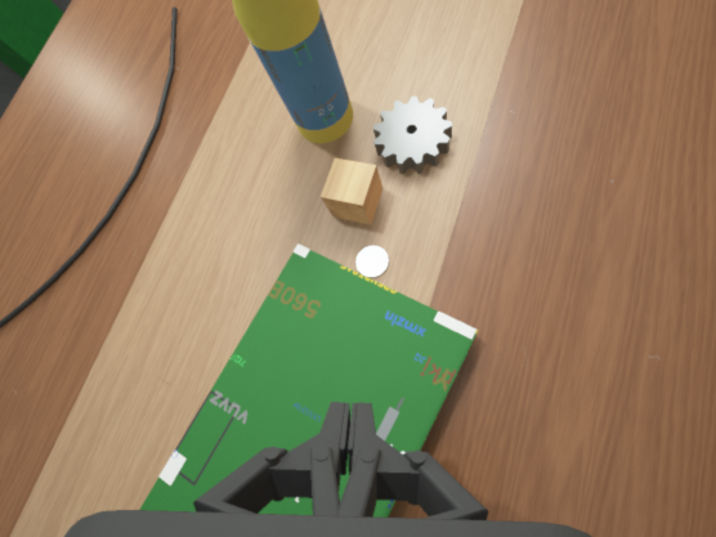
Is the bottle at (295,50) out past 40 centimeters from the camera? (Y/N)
N
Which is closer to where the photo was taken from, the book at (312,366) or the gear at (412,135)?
the book
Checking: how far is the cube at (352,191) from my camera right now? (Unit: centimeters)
24.6 centimeters from the camera.
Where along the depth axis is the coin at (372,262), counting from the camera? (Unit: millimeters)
Estimated at 256 millimeters.
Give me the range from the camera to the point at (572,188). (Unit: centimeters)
I'd estimate 24.6 centimeters.
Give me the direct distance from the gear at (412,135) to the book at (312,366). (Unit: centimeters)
~16.3 centimeters
